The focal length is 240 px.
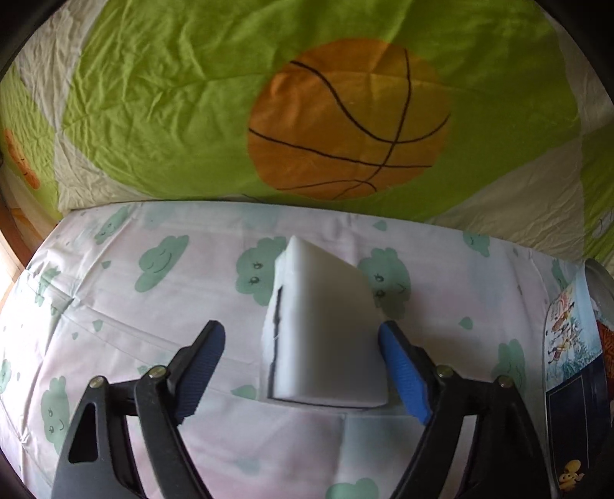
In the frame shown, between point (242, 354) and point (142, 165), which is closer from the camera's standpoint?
point (242, 354)

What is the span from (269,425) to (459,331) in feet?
0.462

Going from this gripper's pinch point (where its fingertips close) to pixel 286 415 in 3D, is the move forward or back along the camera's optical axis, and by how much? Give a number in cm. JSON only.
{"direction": "back", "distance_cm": 2.5}

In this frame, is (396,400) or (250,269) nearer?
(396,400)

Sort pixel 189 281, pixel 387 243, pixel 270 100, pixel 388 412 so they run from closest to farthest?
pixel 388 412, pixel 270 100, pixel 189 281, pixel 387 243

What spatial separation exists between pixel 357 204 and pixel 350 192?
0.018 m

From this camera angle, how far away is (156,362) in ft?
0.392

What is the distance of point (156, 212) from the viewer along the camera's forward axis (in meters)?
0.224

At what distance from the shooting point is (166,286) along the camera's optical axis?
0.162m

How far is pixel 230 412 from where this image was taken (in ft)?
0.343

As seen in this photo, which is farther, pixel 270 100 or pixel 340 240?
pixel 340 240

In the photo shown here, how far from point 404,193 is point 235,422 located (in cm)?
21.6

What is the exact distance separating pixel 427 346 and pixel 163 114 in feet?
0.833

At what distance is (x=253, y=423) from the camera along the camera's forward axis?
0.332 ft

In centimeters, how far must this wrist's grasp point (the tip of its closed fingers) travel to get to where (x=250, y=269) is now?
6.6

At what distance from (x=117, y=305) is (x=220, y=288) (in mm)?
94

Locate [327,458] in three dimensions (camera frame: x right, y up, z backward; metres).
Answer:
(0.014, -0.100, -0.088)

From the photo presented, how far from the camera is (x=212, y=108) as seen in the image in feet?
0.427

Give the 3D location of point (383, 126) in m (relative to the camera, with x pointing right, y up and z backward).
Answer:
(0.057, 0.093, -0.134)

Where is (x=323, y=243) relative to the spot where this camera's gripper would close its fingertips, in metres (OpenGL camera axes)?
(0.020, 0.051, -0.065)

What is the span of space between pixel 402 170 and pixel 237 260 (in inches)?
6.01

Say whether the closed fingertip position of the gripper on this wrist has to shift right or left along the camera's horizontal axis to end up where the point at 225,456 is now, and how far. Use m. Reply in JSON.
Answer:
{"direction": "left", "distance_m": 0.039}

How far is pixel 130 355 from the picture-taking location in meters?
0.120

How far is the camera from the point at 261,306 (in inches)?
6.05

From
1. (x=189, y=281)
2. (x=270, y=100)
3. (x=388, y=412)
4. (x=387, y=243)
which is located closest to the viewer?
(x=388, y=412)

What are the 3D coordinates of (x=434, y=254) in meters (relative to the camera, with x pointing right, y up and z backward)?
(0.121, 0.007, -0.186)

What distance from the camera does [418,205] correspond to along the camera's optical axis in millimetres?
202
